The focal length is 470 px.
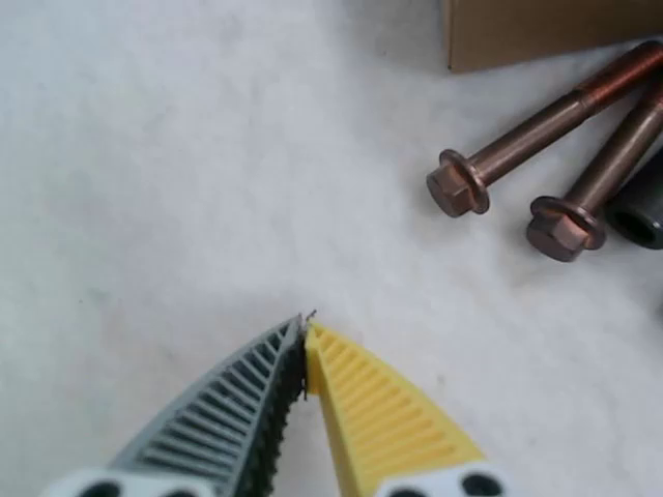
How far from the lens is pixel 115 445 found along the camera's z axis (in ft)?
0.497

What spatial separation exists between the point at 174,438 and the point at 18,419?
4.24 inches

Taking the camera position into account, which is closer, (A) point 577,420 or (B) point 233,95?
(A) point 577,420

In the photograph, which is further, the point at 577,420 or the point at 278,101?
the point at 278,101

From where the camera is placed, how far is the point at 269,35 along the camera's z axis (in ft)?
0.549

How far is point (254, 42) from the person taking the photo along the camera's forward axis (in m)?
0.168

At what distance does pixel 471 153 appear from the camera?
0.147 m

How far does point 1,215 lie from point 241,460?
15.2 centimetres

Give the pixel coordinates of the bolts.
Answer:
(554, 121)

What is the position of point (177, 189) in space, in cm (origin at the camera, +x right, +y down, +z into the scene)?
(-5.4, -2.1, 16.4)

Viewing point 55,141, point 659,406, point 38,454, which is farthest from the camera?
point 55,141

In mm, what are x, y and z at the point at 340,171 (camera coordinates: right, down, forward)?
(3, -26, 154)

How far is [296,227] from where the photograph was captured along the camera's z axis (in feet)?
0.502

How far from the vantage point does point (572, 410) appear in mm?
128

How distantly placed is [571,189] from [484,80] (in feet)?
0.156

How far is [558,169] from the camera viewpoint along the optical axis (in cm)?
14.0

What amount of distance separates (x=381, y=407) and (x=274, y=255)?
0.070m

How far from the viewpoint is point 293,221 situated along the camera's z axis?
0.153 meters
